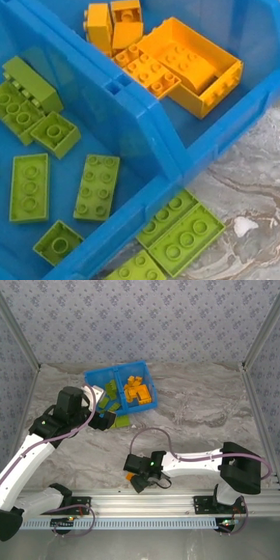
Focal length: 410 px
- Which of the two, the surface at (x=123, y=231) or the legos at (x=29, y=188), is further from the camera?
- the legos at (x=29, y=188)
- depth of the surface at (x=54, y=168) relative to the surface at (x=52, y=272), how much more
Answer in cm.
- 10.3 centimeters
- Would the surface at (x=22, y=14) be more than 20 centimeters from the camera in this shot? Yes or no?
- yes
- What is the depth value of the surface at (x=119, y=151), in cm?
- 37.6 centimeters
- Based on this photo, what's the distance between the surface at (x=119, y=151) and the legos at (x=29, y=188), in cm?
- 8.9 centimeters
